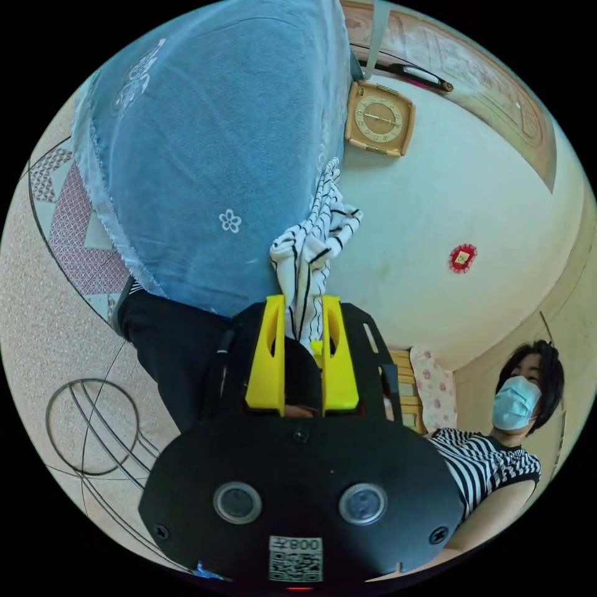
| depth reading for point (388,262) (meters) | 1.620 |
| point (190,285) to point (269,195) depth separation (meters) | 0.157 |
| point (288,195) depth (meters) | 0.215 |
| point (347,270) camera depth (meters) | 1.864 |
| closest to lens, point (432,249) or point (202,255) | point (202,255) |
